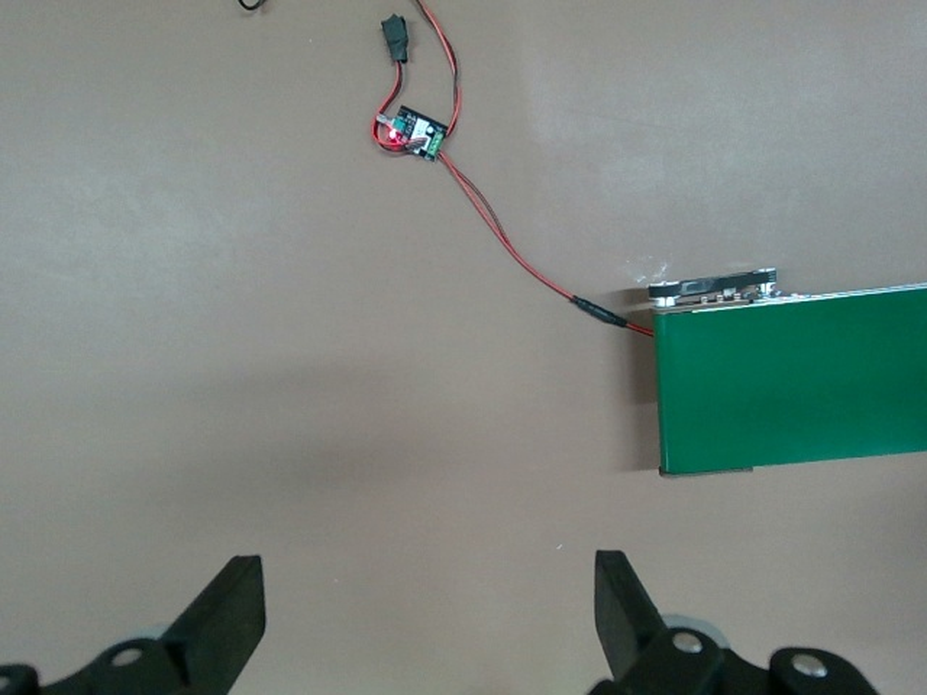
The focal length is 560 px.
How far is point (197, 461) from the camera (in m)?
0.604
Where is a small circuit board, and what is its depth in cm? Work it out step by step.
Location: (413, 126)
Edges: (393, 121), (441, 145)
Size in pixels = √((441 − 393)² + (145 − 121)²) = 54 px
Physical size ≈ 5.0 cm
Distance from the camera = focal length × physical size ÷ size in pixels = 560 × 5.0 ÷ 54 = 51.9 cm
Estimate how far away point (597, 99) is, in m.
0.525
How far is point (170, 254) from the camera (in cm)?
56.5
